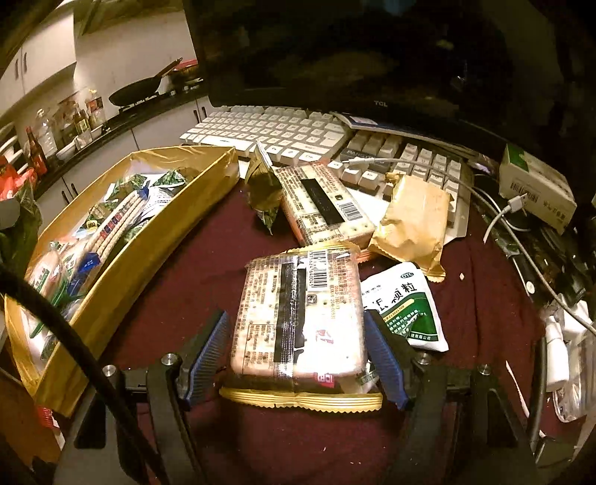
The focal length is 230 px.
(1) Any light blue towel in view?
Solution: No.
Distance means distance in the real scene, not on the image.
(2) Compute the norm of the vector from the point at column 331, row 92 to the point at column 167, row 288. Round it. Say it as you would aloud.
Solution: Thirty-one centimetres.
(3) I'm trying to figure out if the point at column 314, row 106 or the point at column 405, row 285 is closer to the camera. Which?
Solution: The point at column 405, row 285.
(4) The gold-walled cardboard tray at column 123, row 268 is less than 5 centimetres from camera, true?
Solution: No.
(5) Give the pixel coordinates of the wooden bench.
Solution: Can't see any wooden bench.
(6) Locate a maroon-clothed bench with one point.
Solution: column 208, row 261
